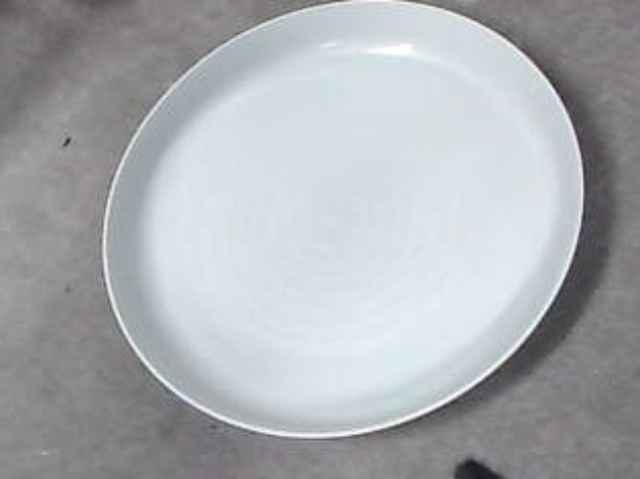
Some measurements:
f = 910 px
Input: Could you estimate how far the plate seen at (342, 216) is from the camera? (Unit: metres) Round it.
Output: 0.37 metres
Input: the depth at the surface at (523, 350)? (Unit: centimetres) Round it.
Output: 33 centimetres
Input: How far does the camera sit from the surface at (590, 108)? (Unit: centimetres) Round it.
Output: 36 centimetres
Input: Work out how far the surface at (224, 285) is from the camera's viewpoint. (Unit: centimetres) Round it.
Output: 37 centimetres
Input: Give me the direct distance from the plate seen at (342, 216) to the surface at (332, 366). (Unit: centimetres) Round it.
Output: 6 centimetres
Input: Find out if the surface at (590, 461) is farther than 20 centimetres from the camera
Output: yes
